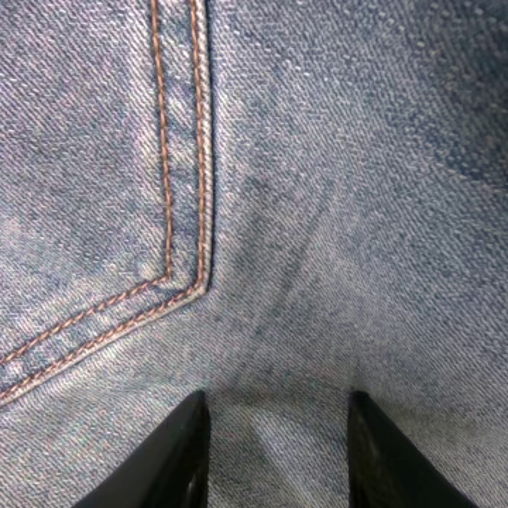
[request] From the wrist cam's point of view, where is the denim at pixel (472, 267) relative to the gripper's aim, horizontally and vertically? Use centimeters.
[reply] 4.1 right / 2.8 up
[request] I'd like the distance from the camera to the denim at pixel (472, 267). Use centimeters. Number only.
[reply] 9.6
